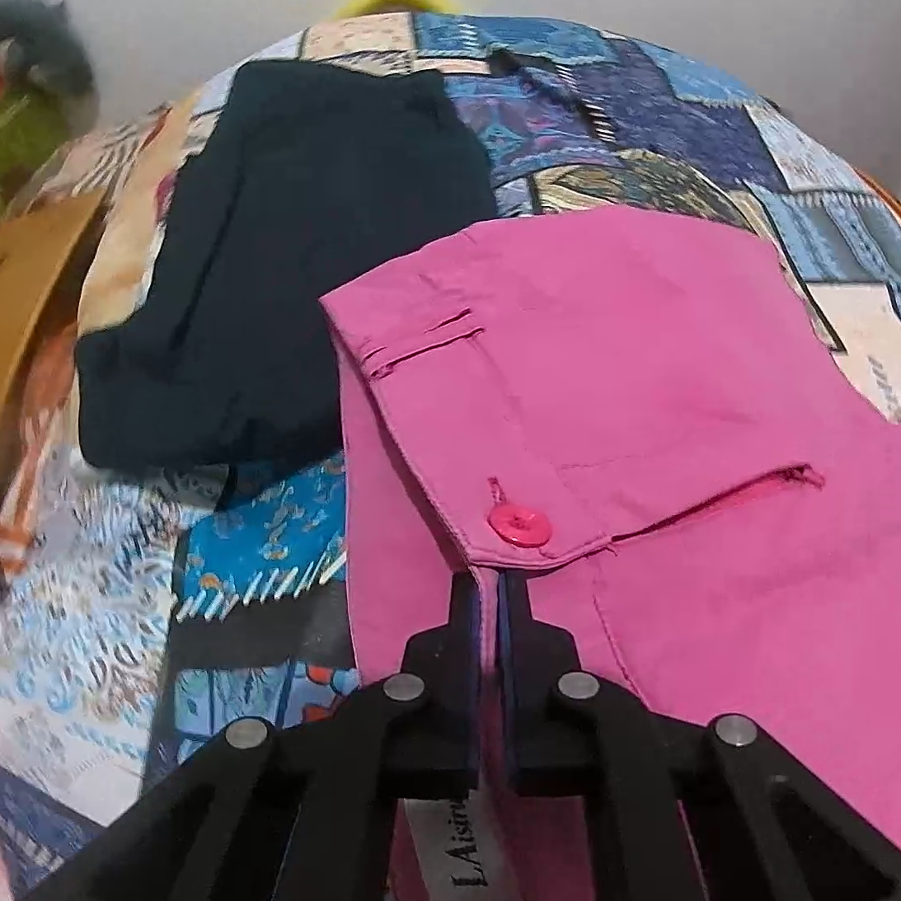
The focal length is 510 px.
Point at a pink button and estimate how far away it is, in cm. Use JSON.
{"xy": [522, 526], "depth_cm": 12.8}
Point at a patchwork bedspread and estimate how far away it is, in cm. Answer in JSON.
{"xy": [142, 578], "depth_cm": 21.7}
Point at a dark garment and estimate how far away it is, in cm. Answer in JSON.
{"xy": [325, 172], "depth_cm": 27.5}
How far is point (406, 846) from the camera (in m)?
0.083
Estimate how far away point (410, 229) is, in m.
0.254
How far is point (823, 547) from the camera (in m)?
0.133
